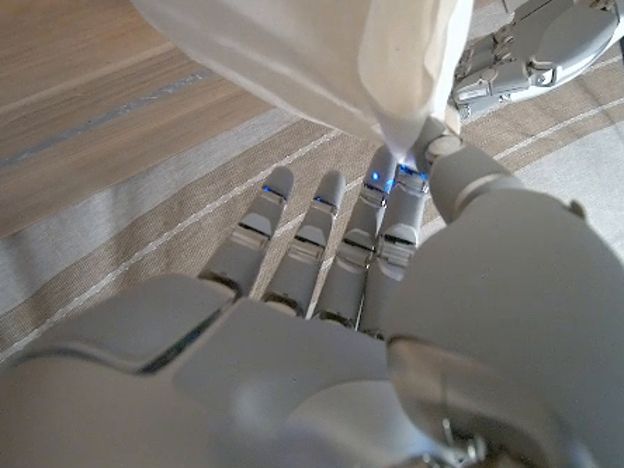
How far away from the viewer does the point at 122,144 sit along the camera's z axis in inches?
19.18

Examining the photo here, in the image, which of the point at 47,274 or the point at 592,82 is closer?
the point at 47,274

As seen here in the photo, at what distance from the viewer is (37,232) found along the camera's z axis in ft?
2.093

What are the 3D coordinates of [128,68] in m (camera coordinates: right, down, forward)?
(-0.162, -0.139, 0.328)

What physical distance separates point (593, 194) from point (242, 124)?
0.962m

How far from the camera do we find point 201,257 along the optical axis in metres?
0.669

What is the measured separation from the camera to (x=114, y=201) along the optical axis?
649 mm

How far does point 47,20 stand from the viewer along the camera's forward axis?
0.793 feet

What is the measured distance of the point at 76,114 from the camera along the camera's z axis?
0.362 metres

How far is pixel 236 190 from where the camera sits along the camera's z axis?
2.192 feet

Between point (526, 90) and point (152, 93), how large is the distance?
38.4 centimetres

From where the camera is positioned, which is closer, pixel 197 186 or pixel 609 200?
pixel 197 186

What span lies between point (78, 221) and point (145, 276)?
0.449ft

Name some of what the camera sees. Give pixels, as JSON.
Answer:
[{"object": "cloth", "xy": [336, 52]}]

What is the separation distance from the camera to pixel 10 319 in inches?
25.28

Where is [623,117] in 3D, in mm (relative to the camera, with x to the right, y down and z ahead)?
(914, -321, 778)

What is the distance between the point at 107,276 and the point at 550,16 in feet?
2.446

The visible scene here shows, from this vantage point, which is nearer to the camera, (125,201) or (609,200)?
(125,201)
